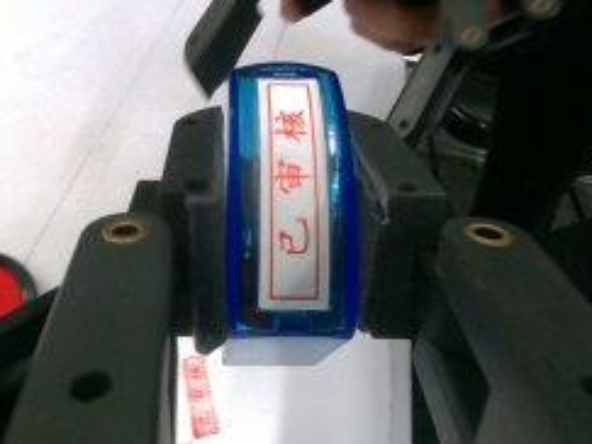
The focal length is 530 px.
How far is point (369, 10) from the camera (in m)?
0.235
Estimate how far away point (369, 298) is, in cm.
9.3
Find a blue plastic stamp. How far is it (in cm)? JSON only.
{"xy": [293, 245], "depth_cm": 9.4}
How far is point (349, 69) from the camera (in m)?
0.420
